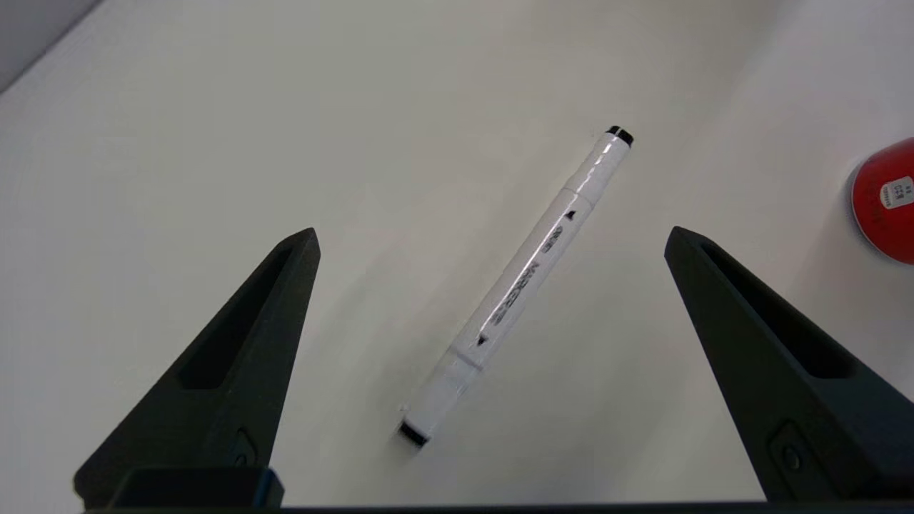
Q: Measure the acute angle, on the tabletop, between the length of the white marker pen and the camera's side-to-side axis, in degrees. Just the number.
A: 54
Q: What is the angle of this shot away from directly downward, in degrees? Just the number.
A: 10
